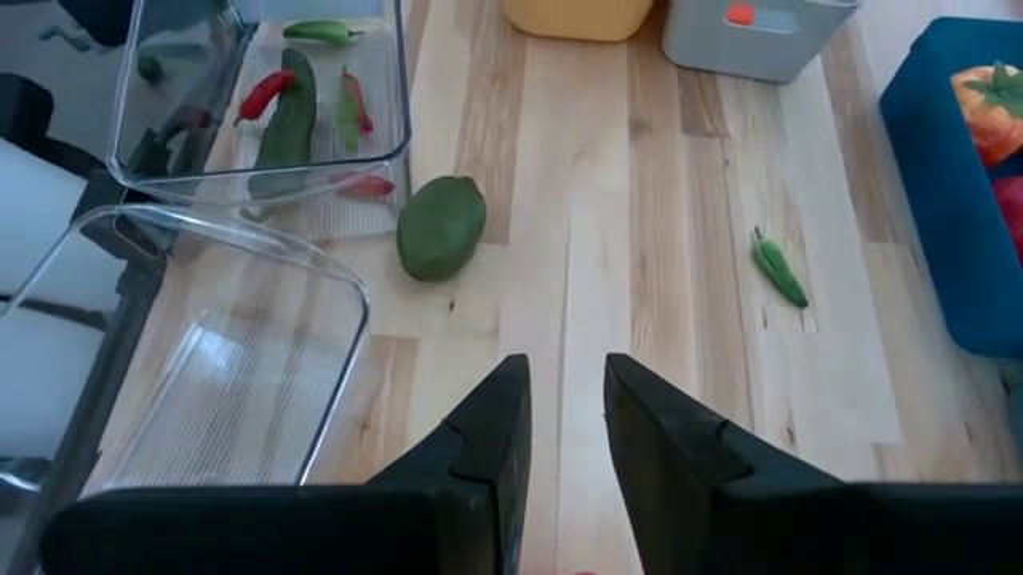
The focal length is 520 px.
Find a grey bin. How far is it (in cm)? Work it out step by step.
Location: (764, 50)
Opposite edges: (664, 41), (825, 41)
Size in the image = 825 - 664 = 161 px
True size ~ 12.3 cm
Depth = focal length * true size / size in the image = 520 * 12.3 / 161 = 39.7 cm
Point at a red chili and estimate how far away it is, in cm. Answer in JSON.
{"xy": [278, 80], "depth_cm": 37.0}
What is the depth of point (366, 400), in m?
0.324
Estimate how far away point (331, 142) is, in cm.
39.9
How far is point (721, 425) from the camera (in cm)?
7.3
